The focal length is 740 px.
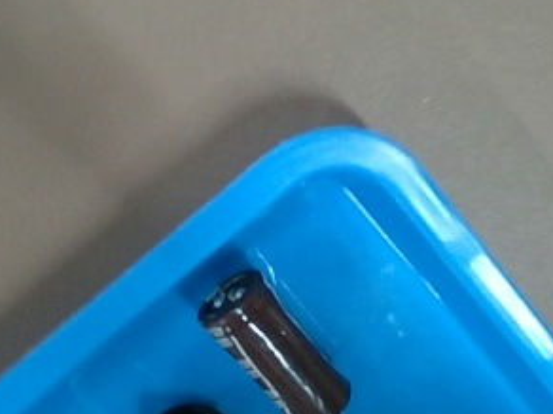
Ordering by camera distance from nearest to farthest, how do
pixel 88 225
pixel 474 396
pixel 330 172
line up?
pixel 330 172 → pixel 88 225 → pixel 474 396

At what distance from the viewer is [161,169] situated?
272 mm

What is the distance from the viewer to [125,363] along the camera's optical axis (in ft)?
0.95

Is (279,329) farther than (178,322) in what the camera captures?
No

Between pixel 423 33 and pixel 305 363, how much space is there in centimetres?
12.8

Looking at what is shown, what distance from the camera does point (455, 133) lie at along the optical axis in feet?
0.93

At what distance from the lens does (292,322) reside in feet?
0.90

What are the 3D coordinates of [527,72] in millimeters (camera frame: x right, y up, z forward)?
(92, 50, 278)

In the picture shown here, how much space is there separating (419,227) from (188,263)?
0.265 ft

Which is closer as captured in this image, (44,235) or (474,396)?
(44,235)

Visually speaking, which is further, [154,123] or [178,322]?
[178,322]

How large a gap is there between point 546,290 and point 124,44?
194mm

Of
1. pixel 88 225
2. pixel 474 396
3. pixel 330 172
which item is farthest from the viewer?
pixel 474 396

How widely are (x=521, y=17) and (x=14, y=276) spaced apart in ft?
0.70

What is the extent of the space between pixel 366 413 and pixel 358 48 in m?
0.15

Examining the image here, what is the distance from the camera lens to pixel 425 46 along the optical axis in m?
0.27

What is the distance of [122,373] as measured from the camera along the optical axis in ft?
0.96

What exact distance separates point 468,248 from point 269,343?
78mm

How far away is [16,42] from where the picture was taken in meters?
0.25

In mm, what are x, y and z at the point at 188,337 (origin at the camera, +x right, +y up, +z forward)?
(-35, -52, 290)

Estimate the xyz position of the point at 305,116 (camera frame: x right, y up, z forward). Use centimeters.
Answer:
(1.0, 3.3, 27.3)

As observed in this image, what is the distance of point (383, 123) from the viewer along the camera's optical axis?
0.28 metres

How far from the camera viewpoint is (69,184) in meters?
0.27
